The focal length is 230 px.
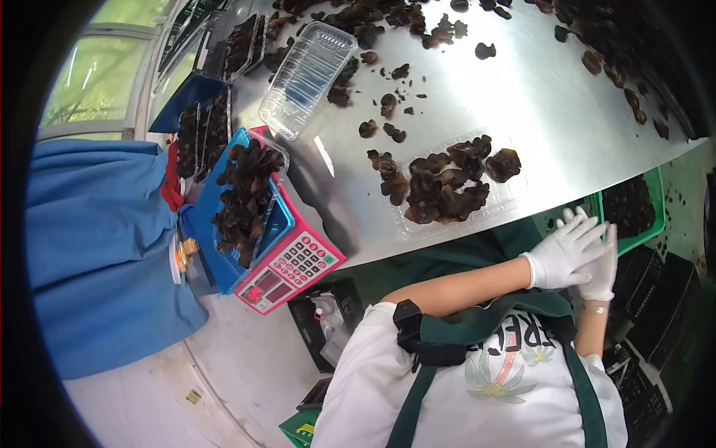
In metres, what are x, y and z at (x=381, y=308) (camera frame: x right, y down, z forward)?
(0.010, 0.108, 0.296)

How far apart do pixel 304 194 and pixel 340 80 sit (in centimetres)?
23.9

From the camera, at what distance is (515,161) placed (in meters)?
0.28

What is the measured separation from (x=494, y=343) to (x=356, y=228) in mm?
335

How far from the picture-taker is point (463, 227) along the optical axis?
1.083 ft

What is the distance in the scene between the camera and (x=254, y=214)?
0.990 ft

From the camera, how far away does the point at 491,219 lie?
32.6cm

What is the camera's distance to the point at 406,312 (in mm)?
251

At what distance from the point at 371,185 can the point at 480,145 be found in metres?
0.19

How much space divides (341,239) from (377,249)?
0.271 ft

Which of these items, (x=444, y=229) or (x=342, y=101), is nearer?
(x=444, y=229)

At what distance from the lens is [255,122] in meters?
0.46

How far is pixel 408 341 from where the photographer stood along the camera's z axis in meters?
0.23

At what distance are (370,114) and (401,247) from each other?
0.768 ft

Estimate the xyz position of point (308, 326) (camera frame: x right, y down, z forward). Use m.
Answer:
(-0.442, 0.660, 1.392)

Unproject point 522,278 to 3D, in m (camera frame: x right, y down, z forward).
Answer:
(0.218, 0.074, 0.282)

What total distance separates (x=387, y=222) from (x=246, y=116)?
459 millimetres

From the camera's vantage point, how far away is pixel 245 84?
468 mm

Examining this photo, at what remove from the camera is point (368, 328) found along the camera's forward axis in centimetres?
26.3
